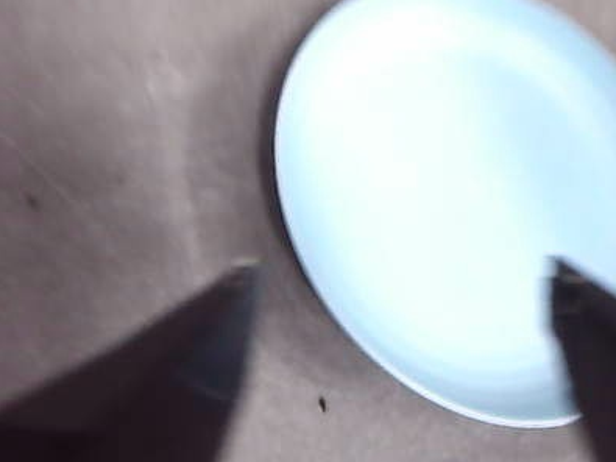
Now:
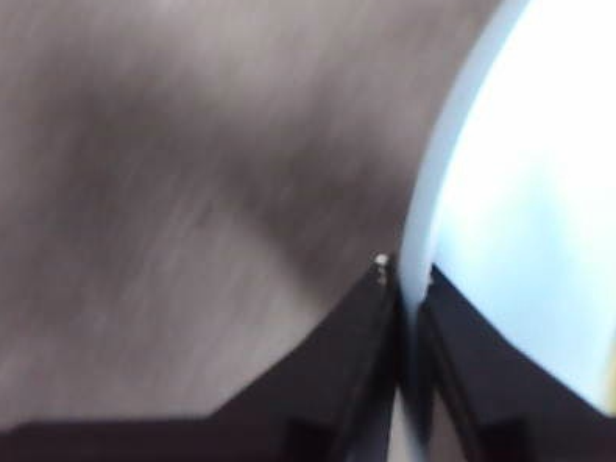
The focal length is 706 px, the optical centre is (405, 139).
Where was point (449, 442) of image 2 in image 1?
on the gripper
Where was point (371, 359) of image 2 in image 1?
on the gripper
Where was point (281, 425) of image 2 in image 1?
on the gripper
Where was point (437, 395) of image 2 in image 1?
on the gripper
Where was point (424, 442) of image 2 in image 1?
on the gripper
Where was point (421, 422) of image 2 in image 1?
on the gripper
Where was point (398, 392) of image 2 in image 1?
on the gripper
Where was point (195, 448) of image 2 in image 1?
on the gripper
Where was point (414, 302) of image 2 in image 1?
on the gripper
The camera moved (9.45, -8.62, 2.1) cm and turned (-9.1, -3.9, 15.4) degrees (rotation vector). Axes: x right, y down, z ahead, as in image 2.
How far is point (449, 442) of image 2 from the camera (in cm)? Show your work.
Same point in image 1: it moves with the camera, so can't triangulate
Depth ~ 8.9 cm
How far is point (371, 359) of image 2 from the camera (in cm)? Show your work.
Same point in image 1: it moves with the camera, so can't triangulate
Depth ~ 9.5 cm
